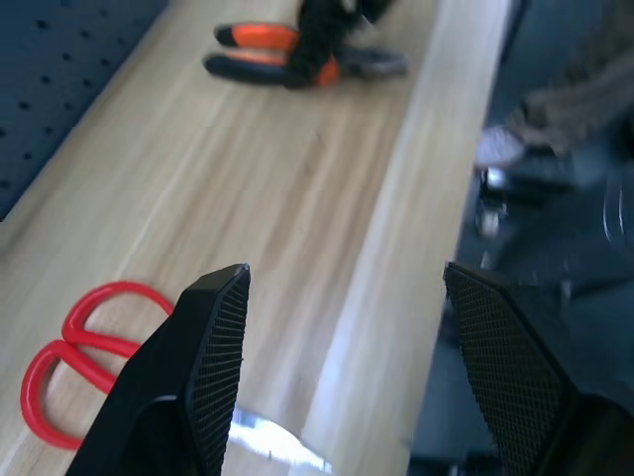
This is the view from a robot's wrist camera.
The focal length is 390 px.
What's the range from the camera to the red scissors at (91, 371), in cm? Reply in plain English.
From the lens, the red scissors at (91, 371) is about 22.4 centimeters away.

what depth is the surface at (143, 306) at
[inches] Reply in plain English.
From the lens, the surface at (143, 306) is about 9.8 inches away.

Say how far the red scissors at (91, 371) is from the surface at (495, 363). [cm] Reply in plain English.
The segment joining the red scissors at (91, 371) and the surface at (495, 363) has a length of 22.8 centimeters.

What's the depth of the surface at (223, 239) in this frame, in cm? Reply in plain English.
The surface at (223, 239) sits 26.6 centimeters from the camera.

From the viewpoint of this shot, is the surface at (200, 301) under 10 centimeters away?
yep

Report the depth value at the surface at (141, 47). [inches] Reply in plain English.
The surface at (141, 47) lies at roughly 13.9 inches from the camera.

